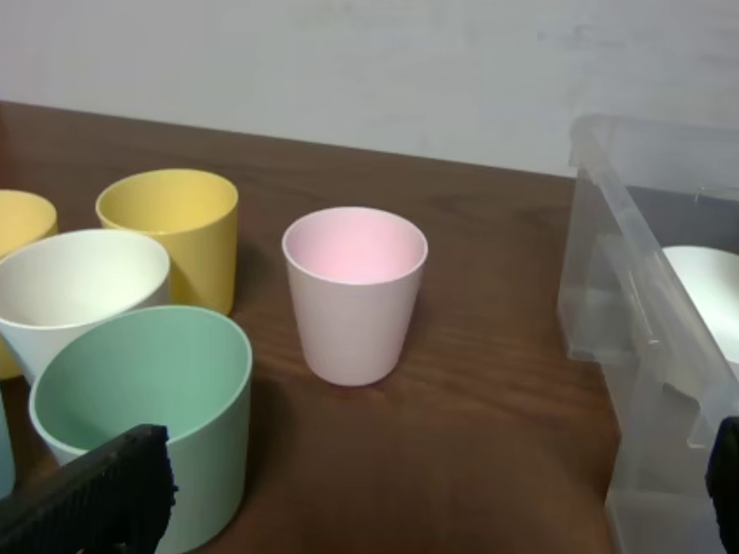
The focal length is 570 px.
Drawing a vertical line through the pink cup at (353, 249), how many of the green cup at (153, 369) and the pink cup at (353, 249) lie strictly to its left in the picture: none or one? one
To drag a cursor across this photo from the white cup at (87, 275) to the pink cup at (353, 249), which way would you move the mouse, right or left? right
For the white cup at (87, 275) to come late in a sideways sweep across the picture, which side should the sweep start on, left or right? right
